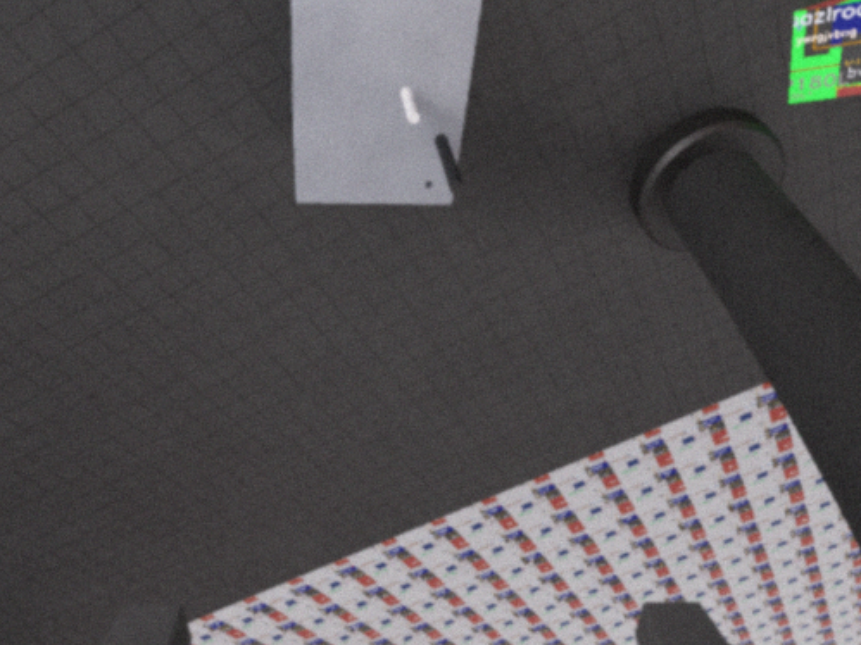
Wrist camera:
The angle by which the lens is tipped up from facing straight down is 42°.
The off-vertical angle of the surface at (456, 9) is 90°.
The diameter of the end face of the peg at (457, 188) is 6mm.
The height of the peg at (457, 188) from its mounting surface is 43mm.
